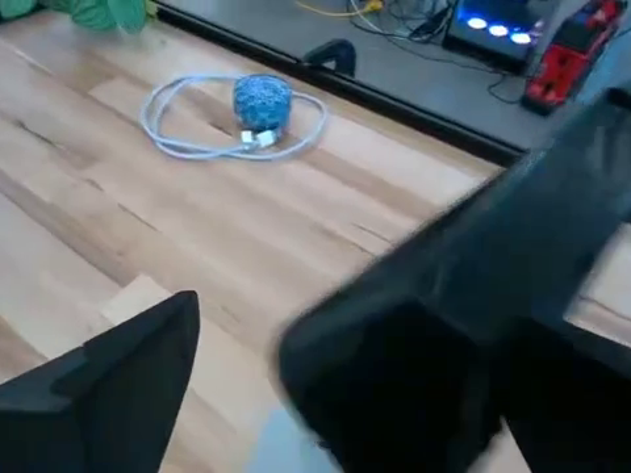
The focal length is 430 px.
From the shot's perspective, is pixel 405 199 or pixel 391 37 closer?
pixel 405 199

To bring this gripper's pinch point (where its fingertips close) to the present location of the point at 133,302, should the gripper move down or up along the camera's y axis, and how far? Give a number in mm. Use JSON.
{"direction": "down", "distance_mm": 31}

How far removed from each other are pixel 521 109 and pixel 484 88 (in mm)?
230

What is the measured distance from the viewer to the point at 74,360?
0.213 ft

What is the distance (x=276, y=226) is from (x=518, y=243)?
11.04 inches

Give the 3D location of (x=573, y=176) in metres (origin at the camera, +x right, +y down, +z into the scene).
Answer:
(0.072, -0.017, 0.122)

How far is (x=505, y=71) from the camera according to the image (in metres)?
2.427

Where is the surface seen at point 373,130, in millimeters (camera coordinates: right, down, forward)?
(64, -116, 472)

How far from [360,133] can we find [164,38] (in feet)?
1.053

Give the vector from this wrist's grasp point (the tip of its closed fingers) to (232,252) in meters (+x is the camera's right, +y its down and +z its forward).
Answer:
(-0.075, -0.005, 0.239)

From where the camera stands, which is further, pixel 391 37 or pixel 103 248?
pixel 391 37

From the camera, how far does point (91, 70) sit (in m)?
0.514

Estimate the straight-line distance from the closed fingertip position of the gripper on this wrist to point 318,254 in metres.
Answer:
0.245

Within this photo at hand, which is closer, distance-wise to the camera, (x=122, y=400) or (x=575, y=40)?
(x=122, y=400)

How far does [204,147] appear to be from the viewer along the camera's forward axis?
0.435 metres

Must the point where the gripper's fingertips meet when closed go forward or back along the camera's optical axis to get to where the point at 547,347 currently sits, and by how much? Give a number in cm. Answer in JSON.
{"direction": "back", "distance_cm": 3.1}

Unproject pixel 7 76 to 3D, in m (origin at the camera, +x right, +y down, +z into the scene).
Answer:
(-0.369, -0.191, 0.492)

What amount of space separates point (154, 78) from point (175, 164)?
0.551 feet

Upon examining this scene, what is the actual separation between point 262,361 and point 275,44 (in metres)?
0.427

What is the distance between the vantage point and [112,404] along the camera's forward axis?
0.202ft

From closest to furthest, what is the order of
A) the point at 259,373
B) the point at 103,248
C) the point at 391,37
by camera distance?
the point at 259,373, the point at 103,248, the point at 391,37

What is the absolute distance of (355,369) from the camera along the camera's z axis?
9.1 cm

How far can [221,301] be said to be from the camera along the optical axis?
319mm

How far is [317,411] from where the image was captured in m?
0.093

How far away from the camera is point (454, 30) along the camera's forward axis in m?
2.470

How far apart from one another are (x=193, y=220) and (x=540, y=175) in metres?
0.302

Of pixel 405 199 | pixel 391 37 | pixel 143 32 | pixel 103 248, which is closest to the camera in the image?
pixel 103 248
